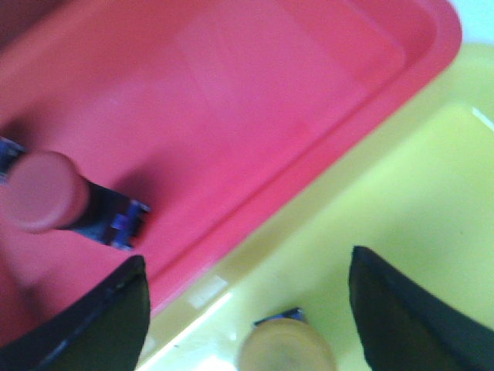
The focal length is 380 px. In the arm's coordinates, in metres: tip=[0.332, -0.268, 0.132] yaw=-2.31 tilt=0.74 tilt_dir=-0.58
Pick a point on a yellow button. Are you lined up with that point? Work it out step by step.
Yellow button: pixel (285, 348)
Where the gripper would land if it went straight down: (282, 301)
Offset right in the image ≈ 0.005 m
Offset up in the image ≈ -0.021 m
Image right, in the arm's axes = (cos(yaw), sin(yaw)) = (cos(-2.31), sin(-2.31)) = (-0.674, -0.739)
Image up, in the arm's axes = (-sin(yaw), cos(yaw)) = (0.739, -0.674)
Move = offset right · image right + offset up · image up = 0.005 · (-0.674, -0.739) + (-0.021) · (0.739, -0.674) = (-0.019, 0.010) m
Goal = tip + move = (0.332, -0.268) + (-0.019, 0.010) = (0.313, -0.258) m
Distance to move = √((-0.019)² + 0.010²) = 0.021 m
Lined up (within 0.02 m)? 0.021 ≥ 0.02, so no
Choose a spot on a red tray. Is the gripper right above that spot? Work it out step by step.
Red tray: pixel (255, 93)
Where the gripper would land if it went straight down: (282, 301)
Offset right in the image ≈ -0.010 m
Offset up in the image ≈ 0.134 m
Image right, in the arm's axes = (cos(yaw), sin(yaw)) = (cos(-2.31), sin(-2.31)) = (-0.674, -0.739)
Image up, in the arm's axes = (-sin(yaw), cos(yaw)) = (0.739, -0.674)
Move = offset right · image right + offset up · image up = -0.010 · (-0.674, -0.739) + 0.134 · (0.739, -0.674) = (0.106, -0.083) m
Goal = tip + move = (0.332, -0.268) + (0.106, -0.083) = (0.438, -0.351) m
Distance to move = √(0.106² + (-0.083)²) = 0.135 m
Lined up (within 0.02 m)? 0.135 ≥ 0.02, so no
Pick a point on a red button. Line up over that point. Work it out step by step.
Red button: pixel (42, 192)
Where the gripper would land if it went straight down: (282, 301)
Offset right in the image ≈ -0.099 m
Offset up in the image ≈ 0.045 m
Image right, in the arm's axes = (cos(yaw), sin(yaw)) = (cos(-2.31), sin(-2.31)) = (-0.674, -0.739)
Image up, in the arm's axes = (-sin(yaw), cos(yaw)) = (0.739, -0.674)
Move = offset right · image right + offset up · image up = -0.099 · (-0.674, -0.739) + 0.045 · (0.739, -0.674) = (0.100, 0.043) m
Goal = tip + move = (0.332, -0.268) + (0.100, 0.043) = (0.432, -0.225) m
Distance to move = √(0.100² + 0.043²) = 0.109 m
Lined up before moving (within 0.02 m)? 0.109 ≥ 0.02, so no
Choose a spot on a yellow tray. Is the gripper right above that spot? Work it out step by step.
Yellow tray: pixel (417, 194)
Where the gripper would land if it went straight down: (282, 301)
Offset right in the image ≈ 0.083 m
Offset up in the image ≈ 0.058 m
Image right, in the arm's axes = (cos(yaw), sin(yaw)) = (cos(-2.31), sin(-2.31)) = (-0.674, -0.739)
Image up, in the arm's axes = (-sin(yaw), cos(yaw)) = (0.739, -0.674)
Move = offset right · image right + offset up · image up = 0.083 · (-0.674, -0.739) + 0.058 · (0.739, -0.674) = (-0.013, -0.100) m
Goal = tip + move = (0.332, -0.268) + (-0.013, -0.100) = (0.319, -0.368) m
Distance to move = √((-0.013)² + (-0.100)²) = 0.101 m
Lined up (within 0.02 m)? 0.101 ≥ 0.02, so no
